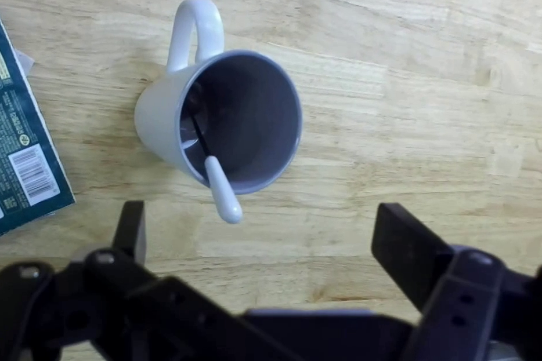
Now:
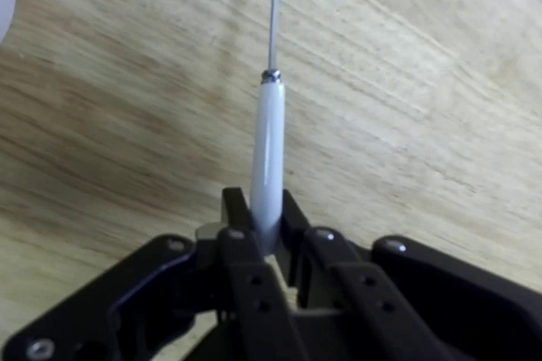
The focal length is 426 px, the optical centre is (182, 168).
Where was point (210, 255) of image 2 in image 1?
on the gripper
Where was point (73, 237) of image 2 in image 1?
[261, 203]
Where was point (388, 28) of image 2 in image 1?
[355, 67]
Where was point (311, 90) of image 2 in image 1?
[334, 104]
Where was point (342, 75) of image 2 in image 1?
[344, 93]
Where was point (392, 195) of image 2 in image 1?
[382, 136]
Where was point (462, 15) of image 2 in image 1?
[383, 49]
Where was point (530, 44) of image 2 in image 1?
[415, 49]
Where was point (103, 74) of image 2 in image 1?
hidden
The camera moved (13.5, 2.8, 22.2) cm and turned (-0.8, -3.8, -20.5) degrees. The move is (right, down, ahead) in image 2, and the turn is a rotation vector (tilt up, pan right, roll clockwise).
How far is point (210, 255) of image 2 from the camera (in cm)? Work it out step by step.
In image 1: it moves with the camera, so can't triangulate
Depth by eye: about 12.6 cm
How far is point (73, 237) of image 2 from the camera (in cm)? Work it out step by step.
In image 1: (261, 203)
Lens distortion: small
Corrected for the turn = (261, 203) rotated by (0.8, 3.8, 20.5) degrees = (273, 228)
Shift in x = 273 - 73 = 200 px
Pixels from centre = 273 - 182 = 91 px
Depth = (focal length * move right - pixels from centre * move ahead) / shift = (426 * 13.5 - 91 * 22.2) / 200 = (5751 - 2020.2) / 200 = 3730.8 / 200 = 18.7 cm
